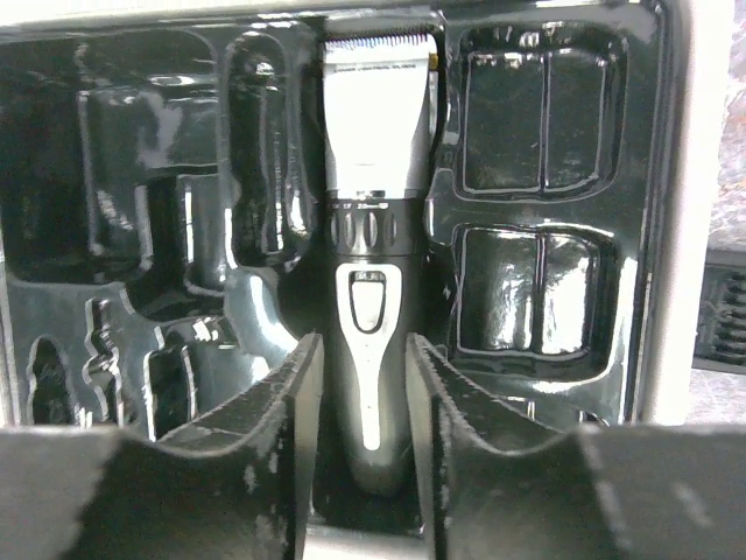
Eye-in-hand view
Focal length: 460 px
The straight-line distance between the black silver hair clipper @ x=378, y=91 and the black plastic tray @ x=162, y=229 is 11.1 centimeters.
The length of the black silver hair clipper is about 17.2 centimeters.
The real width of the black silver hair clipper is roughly 3.3 centimeters.
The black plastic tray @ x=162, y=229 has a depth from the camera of 19.9 centimeters.
